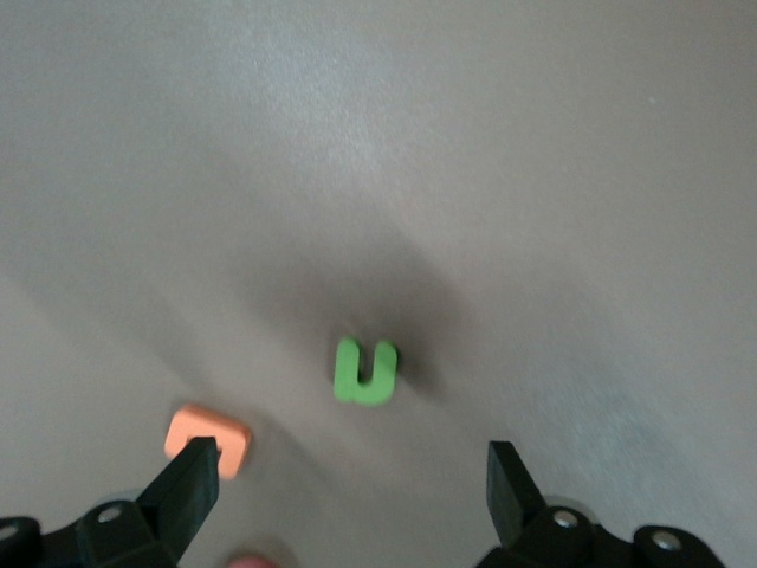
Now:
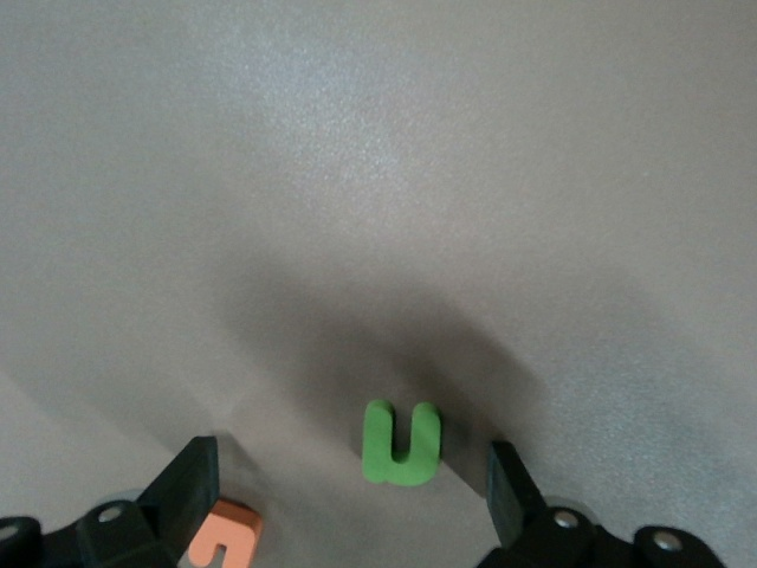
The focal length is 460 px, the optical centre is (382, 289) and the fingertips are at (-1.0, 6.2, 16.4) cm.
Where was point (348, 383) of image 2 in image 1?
[325, 320]
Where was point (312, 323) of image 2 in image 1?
[300, 272]
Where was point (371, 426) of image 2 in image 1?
[342, 358]
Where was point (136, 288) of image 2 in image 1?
[154, 237]
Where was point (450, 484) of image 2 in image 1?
[402, 405]
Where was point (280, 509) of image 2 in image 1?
[265, 426]
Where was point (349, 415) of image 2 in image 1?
[325, 347]
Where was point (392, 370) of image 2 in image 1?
[361, 314]
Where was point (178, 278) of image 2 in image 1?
[189, 231]
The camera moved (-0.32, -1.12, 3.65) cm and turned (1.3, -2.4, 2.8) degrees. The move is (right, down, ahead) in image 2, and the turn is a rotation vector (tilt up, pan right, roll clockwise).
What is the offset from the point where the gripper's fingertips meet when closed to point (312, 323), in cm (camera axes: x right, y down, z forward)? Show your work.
Same point in image 1: (300, 272)
Lens distortion: small
Without the rotation = (300, 272) rotated by (-1.3, 2.4, -2.8) degrees = (319, 286)
Disparity in y = 286 − 323 = -37 px
Pixels from centre = 286 − 289 = -3 px
Depth = (focal length × move down − pixels from centre × move ahead) ÷ disparity = (460 × (-1.12) − (-3) × 3.65) ÷ (-37) = (-515.2 − (-10.95)) ÷ (-37) = -504.25 ÷ (-37) = 13.6 cm
Right of the camera = (x − centre x) × depth ÷ focal length = (312 − 382) × 13.6 ÷ 460 = -2.1 cm
Down from the camera = (y − centre y) × depth ÷ focal length = (323 − 289) × 13.6 ÷ 460 = 1.0 cm
Offset = (right, down, depth) − fingertips = (-2.1, 1.0, 13.6) − (-1.0, 6.2, 16.4) = (-1.1, -5.2, -2.8) cm
Between the fingers? no
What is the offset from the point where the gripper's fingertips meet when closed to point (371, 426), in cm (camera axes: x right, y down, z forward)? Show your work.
Same point in image 1: (342, 358)
Lens distortion: small
Without the rotation = (342, 358) rotated by (-1.3, 2.4, -2.8) degrees = (365, 370)
Disparity in y = 370 − 426 = -56 px
Pixels from centre = 370 − 289 = 81 px
Depth = (focal length × move down − pixels from centre × move ahead) ÷ disparity = (460 × (-1.12) − 81 × 3.65) ÷ (-56) = (-515.2 − 295.65) ÷ (-56) = -810.85 ÷ (-56) = 14.5 cm
Right of the camera = (x − centre x) × depth ÷ focal length = (371 − 382) × 14.5 ÷ 460 = -0.3 cm
Down from the camera = (y − centre y) × depth ÷ focal length = (426 − 289) × 14.5 ÷ 460 = 4.3 cm
Offset = (right, down, depth) − fingertips = (-0.3, 4.3, 14.5) − (-1.0, 6.2, 16.4) = (0.7, -1.9, -1.9) cm
Between the fingers? no
